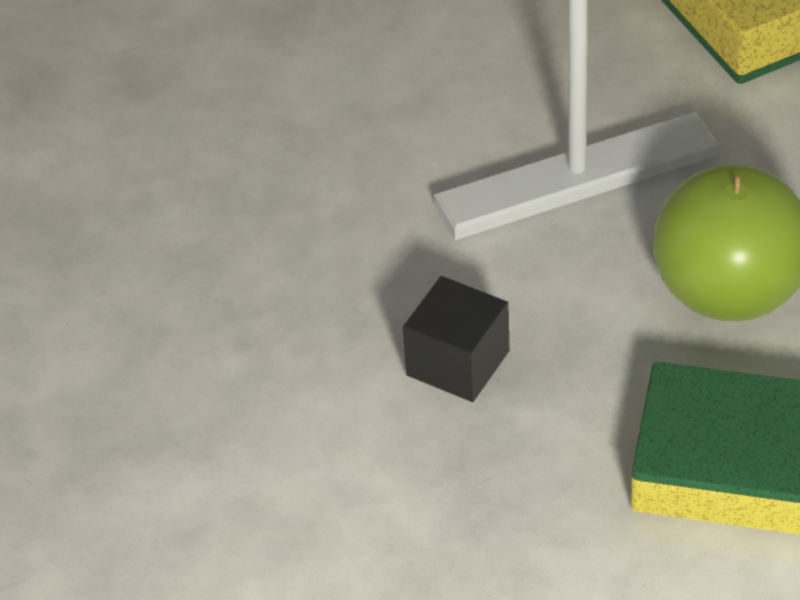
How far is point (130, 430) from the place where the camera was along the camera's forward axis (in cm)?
127.3

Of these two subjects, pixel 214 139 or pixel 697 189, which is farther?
pixel 214 139

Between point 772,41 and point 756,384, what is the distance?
26.2cm

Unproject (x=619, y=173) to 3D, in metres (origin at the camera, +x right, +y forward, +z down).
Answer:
(0.122, 1.364, -0.070)

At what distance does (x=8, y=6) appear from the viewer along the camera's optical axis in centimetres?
150.1

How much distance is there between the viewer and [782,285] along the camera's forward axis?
1.261 metres

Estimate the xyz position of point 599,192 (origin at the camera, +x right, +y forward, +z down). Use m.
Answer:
(0.111, 1.366, -0.060)

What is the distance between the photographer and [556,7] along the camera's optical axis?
1475 mm

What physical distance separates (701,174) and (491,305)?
130 millimetres

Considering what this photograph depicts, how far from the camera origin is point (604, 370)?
1284 millimetres

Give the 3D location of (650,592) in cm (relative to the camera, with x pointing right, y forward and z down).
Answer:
(12.1, 118.9, 14.1)

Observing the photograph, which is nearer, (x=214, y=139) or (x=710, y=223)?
(x=710, y=223)

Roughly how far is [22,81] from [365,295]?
272mm

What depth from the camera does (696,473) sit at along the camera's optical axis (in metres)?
1.196

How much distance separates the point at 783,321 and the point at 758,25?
0.193 m

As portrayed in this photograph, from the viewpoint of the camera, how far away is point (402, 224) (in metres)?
1.362

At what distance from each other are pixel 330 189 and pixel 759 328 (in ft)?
0.839

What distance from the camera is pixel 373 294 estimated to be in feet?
4.357

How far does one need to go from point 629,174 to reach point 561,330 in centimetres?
11.3

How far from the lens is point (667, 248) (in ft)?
4.163
